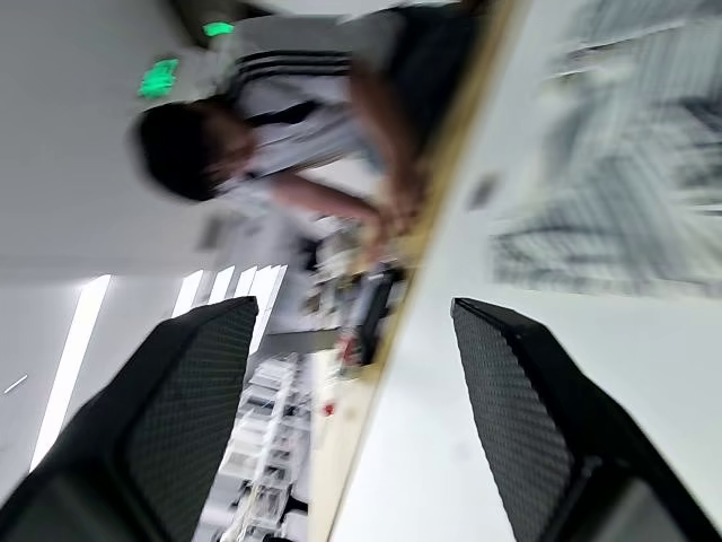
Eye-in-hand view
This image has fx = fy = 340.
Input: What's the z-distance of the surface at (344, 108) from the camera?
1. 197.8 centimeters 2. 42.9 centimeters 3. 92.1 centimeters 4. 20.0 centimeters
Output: 3
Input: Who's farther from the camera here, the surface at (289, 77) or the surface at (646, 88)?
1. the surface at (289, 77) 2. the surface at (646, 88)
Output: 1
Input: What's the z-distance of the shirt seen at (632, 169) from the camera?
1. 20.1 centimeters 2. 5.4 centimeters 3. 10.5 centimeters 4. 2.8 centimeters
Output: 1
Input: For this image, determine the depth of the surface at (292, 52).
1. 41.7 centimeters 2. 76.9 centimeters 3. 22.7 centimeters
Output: 2
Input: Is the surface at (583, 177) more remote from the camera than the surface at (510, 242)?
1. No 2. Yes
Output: 1
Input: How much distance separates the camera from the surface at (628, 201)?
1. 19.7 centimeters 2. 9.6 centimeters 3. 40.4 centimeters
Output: 1
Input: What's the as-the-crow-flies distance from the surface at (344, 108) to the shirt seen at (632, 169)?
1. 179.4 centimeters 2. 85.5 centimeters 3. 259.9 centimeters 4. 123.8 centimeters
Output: 2
